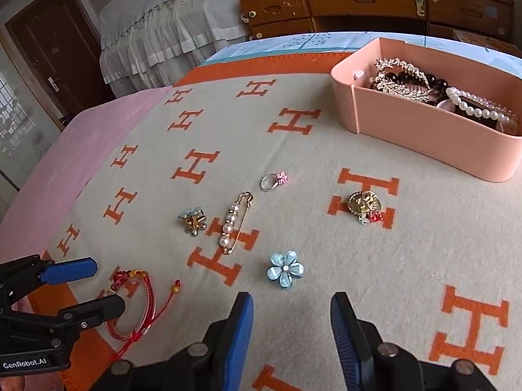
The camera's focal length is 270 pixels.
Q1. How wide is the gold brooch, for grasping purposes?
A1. 2.3 centimeters.

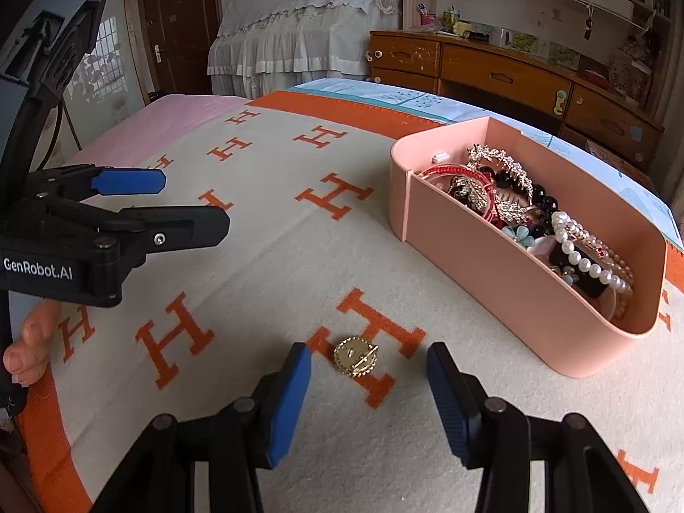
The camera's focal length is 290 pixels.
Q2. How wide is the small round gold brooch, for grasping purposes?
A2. 2.0 centimeters.

